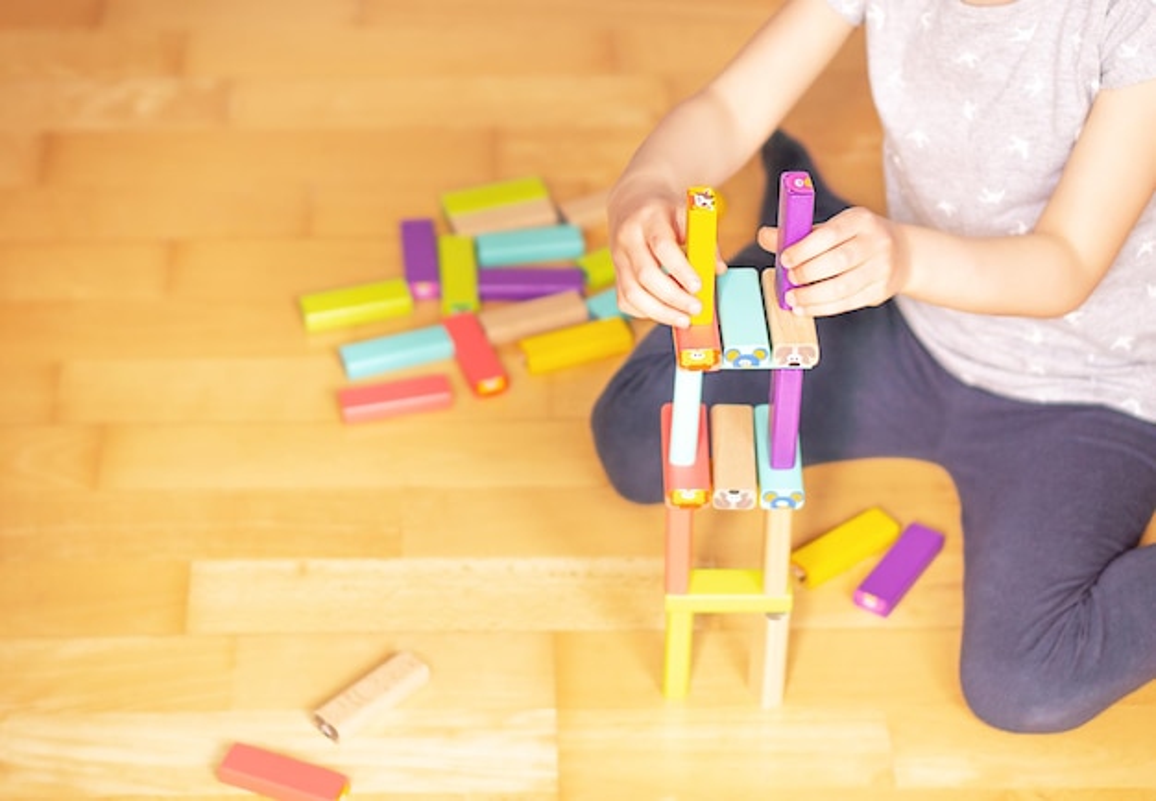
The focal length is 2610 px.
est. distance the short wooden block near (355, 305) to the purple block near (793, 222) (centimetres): 53
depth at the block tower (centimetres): 139
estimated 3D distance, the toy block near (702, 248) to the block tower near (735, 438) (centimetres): 14
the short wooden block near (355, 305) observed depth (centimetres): 175
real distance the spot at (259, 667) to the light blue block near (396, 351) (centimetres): 28
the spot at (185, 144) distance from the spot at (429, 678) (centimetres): 57
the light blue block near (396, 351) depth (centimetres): 171
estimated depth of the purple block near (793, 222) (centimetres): 129
